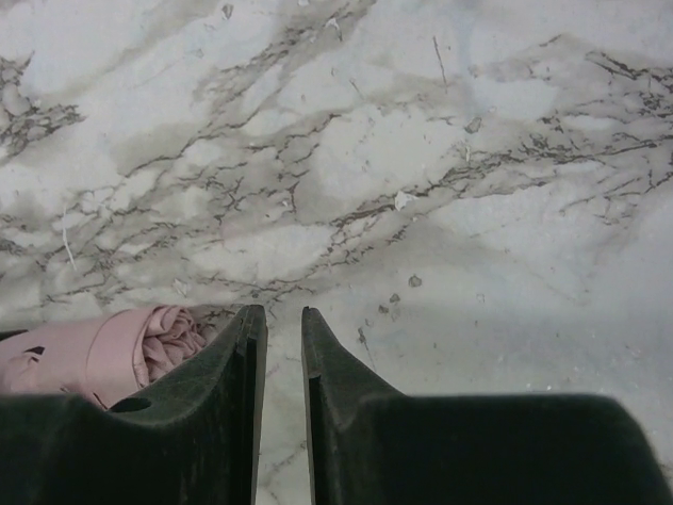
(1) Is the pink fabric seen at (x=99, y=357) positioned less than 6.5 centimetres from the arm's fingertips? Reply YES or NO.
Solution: NO
